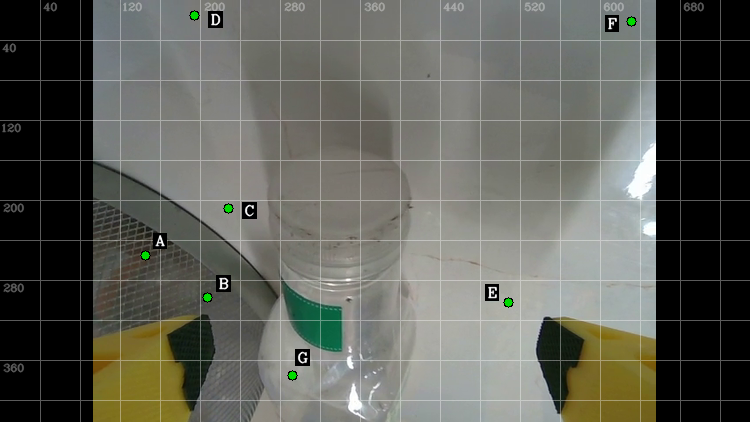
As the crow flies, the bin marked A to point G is 97mm.
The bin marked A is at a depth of 166mm.
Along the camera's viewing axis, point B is 175mm out.
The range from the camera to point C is 164mm.
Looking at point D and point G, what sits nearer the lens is point D.
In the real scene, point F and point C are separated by 158mm, point to point.
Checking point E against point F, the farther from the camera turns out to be point E.
